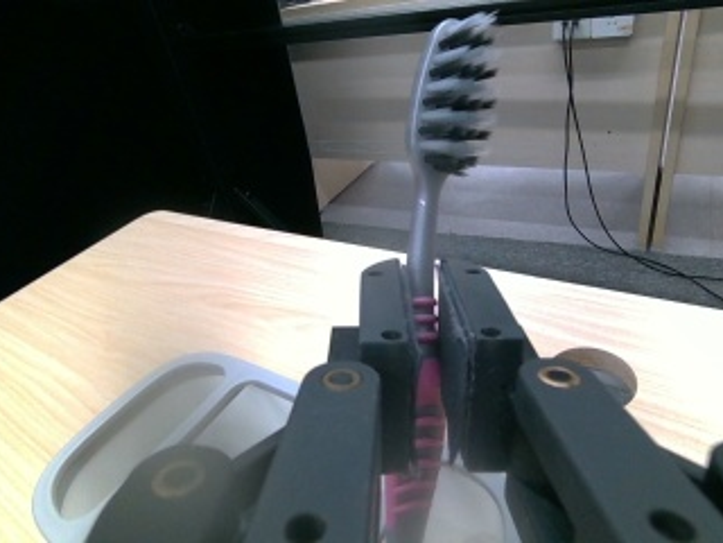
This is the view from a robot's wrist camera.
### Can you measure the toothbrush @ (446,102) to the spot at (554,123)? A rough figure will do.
134 centimeters

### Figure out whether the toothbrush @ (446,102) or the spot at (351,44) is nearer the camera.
the toothbrush @ (446,102)

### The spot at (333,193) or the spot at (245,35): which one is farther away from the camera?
the spot at (333,193)

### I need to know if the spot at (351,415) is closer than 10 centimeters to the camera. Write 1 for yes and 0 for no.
1

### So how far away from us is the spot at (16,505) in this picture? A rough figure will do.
30 centimeters

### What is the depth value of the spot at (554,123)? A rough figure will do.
129 centimeters

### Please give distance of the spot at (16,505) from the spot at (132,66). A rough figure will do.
131 centimeters

